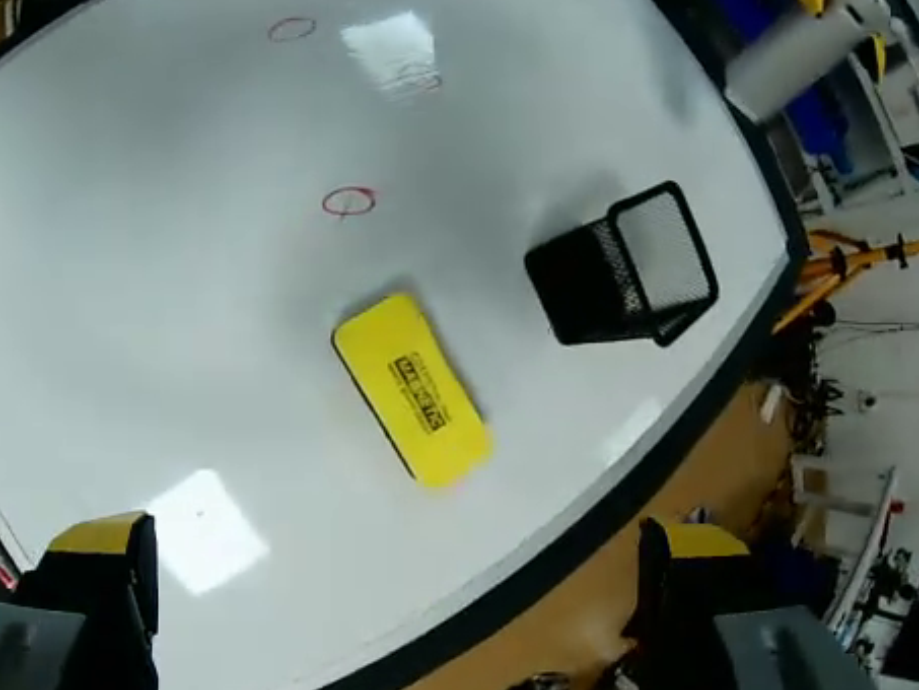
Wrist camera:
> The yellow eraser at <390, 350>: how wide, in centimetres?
~4.9cm
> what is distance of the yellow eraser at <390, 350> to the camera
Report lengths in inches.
~9.2in
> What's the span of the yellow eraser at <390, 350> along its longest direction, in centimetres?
~10.7cm
